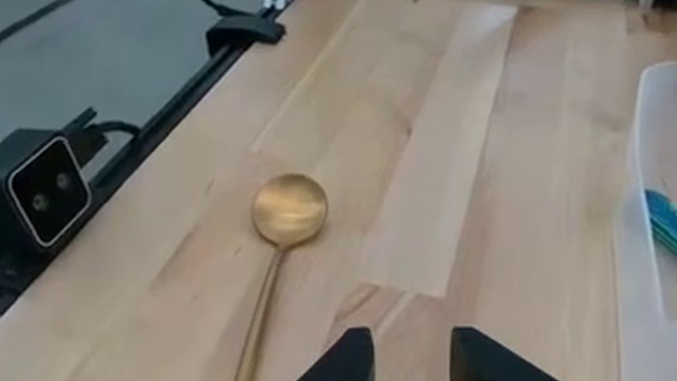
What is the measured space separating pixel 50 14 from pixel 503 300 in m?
2.391

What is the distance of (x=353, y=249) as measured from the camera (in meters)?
0.313

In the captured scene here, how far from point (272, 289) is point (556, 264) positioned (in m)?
0.140

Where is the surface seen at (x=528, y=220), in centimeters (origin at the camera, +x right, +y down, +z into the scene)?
(10.2, 1.6, 32.7)

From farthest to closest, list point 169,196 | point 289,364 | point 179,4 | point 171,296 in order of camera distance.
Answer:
1. point 179,4
2. point 169,196
3. point 171,296
4. point 289,364

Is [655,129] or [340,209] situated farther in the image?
[655,129]

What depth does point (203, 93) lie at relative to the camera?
0.440 meters

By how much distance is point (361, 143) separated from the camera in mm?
389

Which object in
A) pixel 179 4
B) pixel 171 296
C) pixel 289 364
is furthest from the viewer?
pixel 179 4

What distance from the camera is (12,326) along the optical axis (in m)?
0.278

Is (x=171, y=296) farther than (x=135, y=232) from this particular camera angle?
No

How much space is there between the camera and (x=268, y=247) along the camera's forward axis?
0.316 m

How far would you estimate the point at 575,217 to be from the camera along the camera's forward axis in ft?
1.077

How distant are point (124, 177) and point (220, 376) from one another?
6.20 inches

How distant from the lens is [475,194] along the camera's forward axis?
0.346 meters

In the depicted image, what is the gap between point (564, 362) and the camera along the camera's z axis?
0.253 m

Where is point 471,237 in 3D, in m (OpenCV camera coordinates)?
(0.069, 0.025, 0.317)

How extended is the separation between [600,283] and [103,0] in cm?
242.2

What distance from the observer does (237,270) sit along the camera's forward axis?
0.998 ft

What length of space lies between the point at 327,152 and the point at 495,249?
0.124 meters

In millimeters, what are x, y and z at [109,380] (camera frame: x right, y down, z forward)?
(-95, 79, 254)

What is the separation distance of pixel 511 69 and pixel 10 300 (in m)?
0.357

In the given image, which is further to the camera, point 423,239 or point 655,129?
point 655,129
